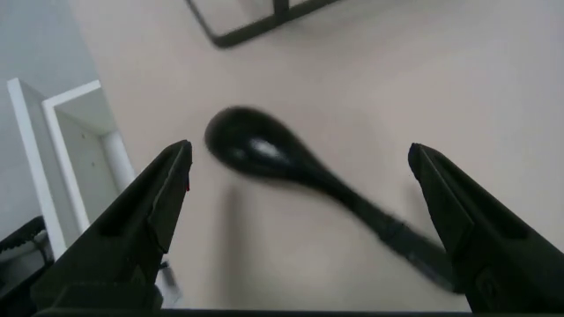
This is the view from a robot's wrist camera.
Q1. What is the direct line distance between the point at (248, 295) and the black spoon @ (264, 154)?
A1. about 8.9cm

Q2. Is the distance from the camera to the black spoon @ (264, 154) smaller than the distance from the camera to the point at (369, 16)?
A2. yep

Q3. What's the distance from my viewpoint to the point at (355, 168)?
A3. about 21.6cm

